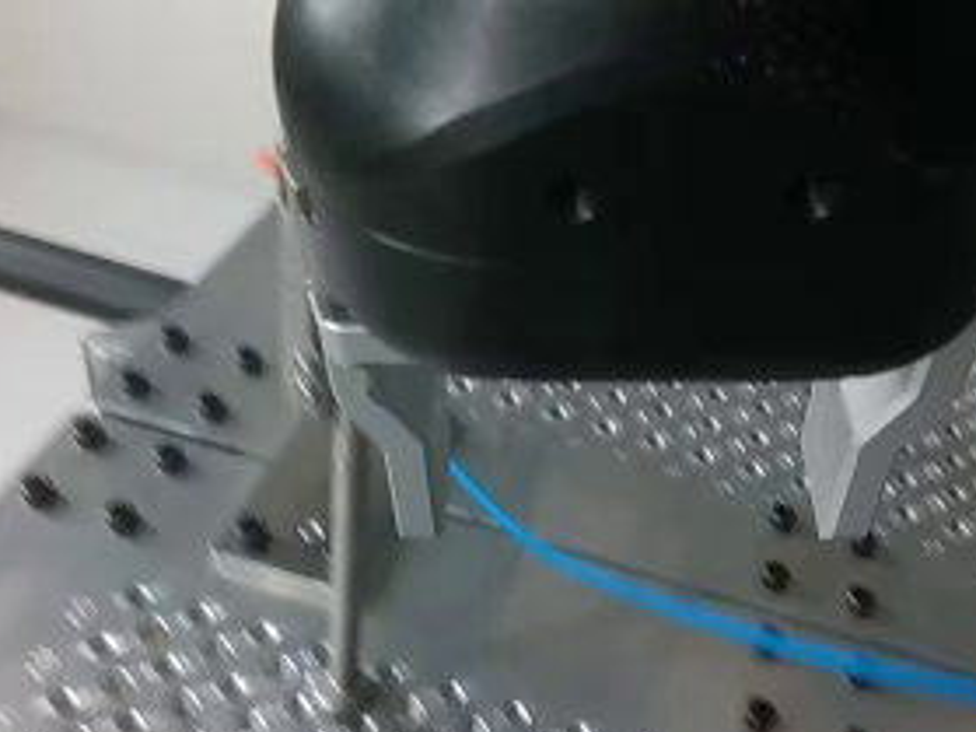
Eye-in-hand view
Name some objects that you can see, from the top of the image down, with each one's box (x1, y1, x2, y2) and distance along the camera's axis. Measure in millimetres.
- black bolt: [122, 368, 154, 399], 391 mm
- black bolt: [199, 392, 231, 424], 389 mm
- black bolt: [73, 417, 108, 452], 374 mm
- thin metal rod: [329, 417, 367, 707], 246 mm
- black bolt: [154, 441, 189, 476], 371 mm
- black bolt: [21, 473, 59, 511], 347 mm
- black bolt: [105, 501, 143, 536], 344 mm
- black bolt: [234, 515, 273, 557], 341 mm
- black bolt: [759, 560, 794, 592], 370 mm
- black bolt: [847, 585, 878, 620], 369 mm

